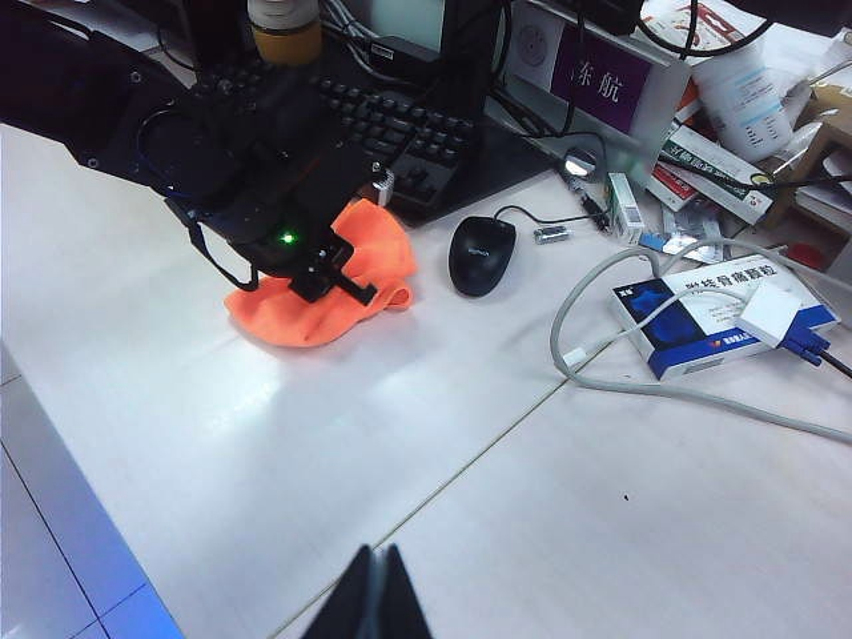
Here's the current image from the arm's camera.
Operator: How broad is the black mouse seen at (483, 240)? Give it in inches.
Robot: It measures about 2.3 in.
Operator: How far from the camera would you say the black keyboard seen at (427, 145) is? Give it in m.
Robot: It's 0.667 m away.
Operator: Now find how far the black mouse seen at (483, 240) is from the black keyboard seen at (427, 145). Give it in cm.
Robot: ~14.4 cm
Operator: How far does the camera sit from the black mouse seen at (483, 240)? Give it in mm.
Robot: 598 mm or so.
